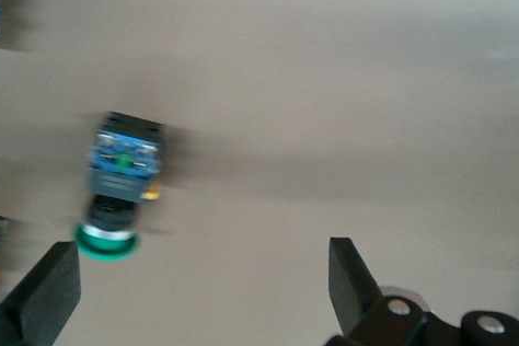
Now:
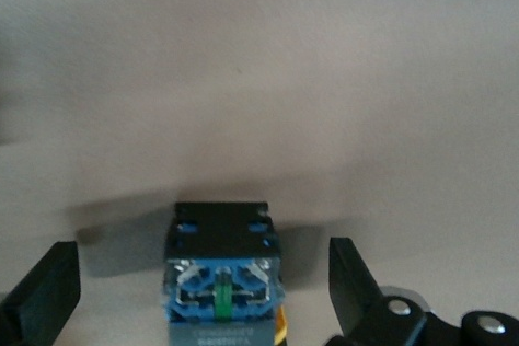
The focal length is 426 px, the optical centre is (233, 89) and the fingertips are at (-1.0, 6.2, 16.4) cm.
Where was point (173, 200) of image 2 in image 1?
[109, 109]
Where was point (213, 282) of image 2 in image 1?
[122, 151]
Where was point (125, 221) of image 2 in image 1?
[77, 114]
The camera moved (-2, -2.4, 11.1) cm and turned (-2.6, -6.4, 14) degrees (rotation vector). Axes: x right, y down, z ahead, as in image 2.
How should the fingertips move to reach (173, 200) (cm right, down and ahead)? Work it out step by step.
Same point in image 1: (109, 109)
Lens distortion: small
With the camera's turn undone = (109, 109) rotated by (2.6, 6.4, -14) degrees = (165, 112)
Shift in y = 112 - 200 = -88 px
Pixels from centre = 112 - 89 = 23 px
Depth = (focal length * move down - pixels from centre * move ahead) / shift = (426 * (-2.4) - 23 * 11.1) / (-88) = (-1022.4 - 255.3) / (-88) = -1277.7 / (-88) = 14.5 cm
Right of the camera = (x - centre x) * depth / focal length = (173 - 233) * 14.5 / 426 = -2.0 cm
Down from the camera = (y - centre y) * depth / focal length = (200 - 89) * 14.5 / 426 = 3.8 cm
From the fingertips = (right, down, depth) - fingertips = (-2.0, 3.8, 14.5) - (-1.0, 6.2, 16.4) = (-1.0, -2.4, -1.9) cm
Between the fingers? no
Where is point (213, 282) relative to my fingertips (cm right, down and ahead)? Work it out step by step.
Same point in image 1: (122, 151)
Lens distortion: small
With the camera's turn undone = (122, 151) rotated by (2.6, 6.4, -14) degrees = (187, 149)
Shift in y = 149 - 282 = -133 px
Pixels from centre = 149 - 89 = 60 px
Depth = (focal length * move down - pixels from centre * move ahead) / shift = (426 * (-2.4) - 60 * 11.1) / (-133) = (-1022.4 - 666) / (-133) = -1688.4 / (-133) = 12.7 cm
Right of the camera = (x - centre x) * depth / focal length = (213 - 233) * 12.7 / 426 = -0.6 cm
Down from the camera = (y - centre y) * depth / focal length = (282 - 89) * 12.7 / 426 = 5.8 cm
From the fingertips = (right, down, depth) - fingertips = (-0.6, 5.8, 12.7) - (-1.0, 6.2, 16.4) = (0.4, -0.4, -3.7) cm
Between the fingers? maybe
